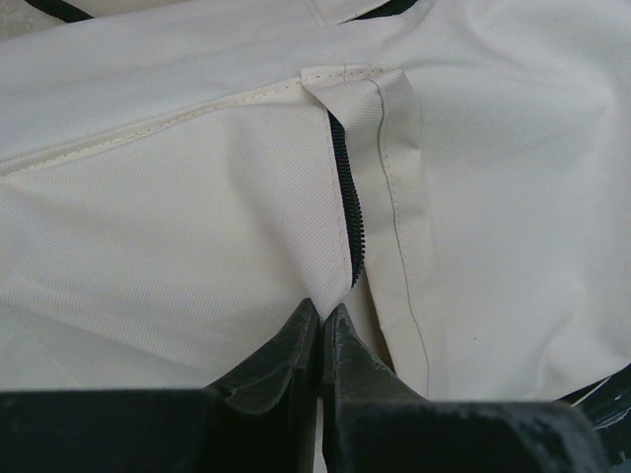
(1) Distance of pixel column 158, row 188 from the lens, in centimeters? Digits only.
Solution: 16.5
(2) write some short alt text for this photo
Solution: a black gripper pinches a fold of white fabric next to a black zip.
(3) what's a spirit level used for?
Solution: it's used to check whether a surface is perfectly horizontal or vertical.
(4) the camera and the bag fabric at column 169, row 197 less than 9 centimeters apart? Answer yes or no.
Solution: no
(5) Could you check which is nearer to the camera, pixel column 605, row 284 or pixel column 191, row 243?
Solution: pixel column 191, row 243
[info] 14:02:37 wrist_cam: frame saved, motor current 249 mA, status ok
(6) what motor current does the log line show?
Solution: 249 mA
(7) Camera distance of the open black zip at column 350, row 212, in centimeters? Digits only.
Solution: 14.4
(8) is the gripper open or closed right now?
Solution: it's closed, with its fingertips together on the fabric.
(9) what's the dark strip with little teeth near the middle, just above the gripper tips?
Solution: a black zip
